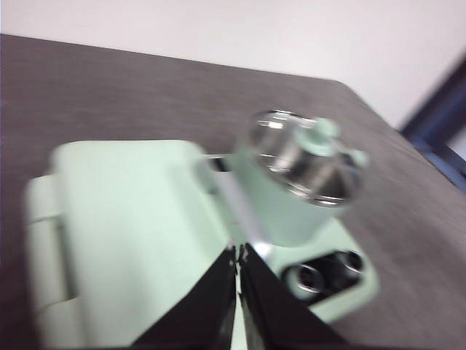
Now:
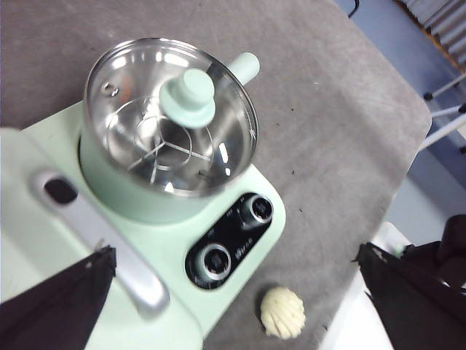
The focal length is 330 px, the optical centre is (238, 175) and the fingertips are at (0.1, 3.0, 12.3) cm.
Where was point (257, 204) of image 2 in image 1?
[351, 257]
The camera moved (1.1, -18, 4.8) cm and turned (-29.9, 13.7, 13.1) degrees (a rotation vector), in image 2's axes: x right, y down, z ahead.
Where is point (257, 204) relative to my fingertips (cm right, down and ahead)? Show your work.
Match in image 1: (351, 257)
Lens distortion: small
Corrected for the turn = (351, 257) rotated by (29.9, -13.7, -13.1) degrees = (264, 63)
Shift in y = 63 − 204 = -141 px
Pixels from centre = 63 − 175 = -112 px
Depth = (focal length × move down − pixels from centre × move ahead) / shift = (330 × (-18) − (-112) × 4.8) / (-141) = (-5940 − (-537.6)) / (-141) = -5402.4 / (-141) = 38.3 cm
Right of the camera = (x − centre x) × depth / focal length = (257 − 238) × 38.3 / 330 = 2.2 cm
Down from the camera = (y − centre y) × depth / focal length = (204 − 175) × 38.3 / 330 = 3.4 cm
Offset = (right, down, depth) − fingertips = (2.2, 3.4, 38.3) − (0.1, 3.0, 12.3) = (2.1, 0.4, 26.0) cm
Between the fingers? no
